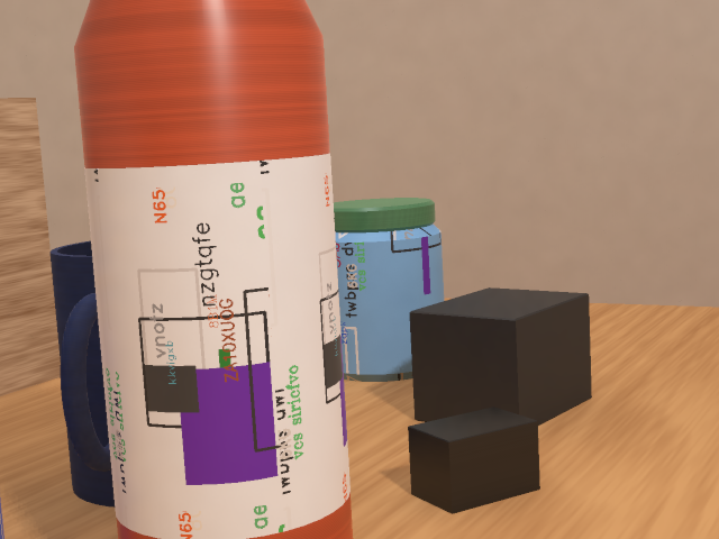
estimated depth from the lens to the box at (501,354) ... 0.547 meters
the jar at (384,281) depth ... 0.662 meters
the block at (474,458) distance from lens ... 0.450 meters
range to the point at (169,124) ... 0.309 meters
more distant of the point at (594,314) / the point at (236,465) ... the point at (594,314)
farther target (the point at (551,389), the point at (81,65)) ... the point at (551,389)
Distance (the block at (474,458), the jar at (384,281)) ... 0.225 meters
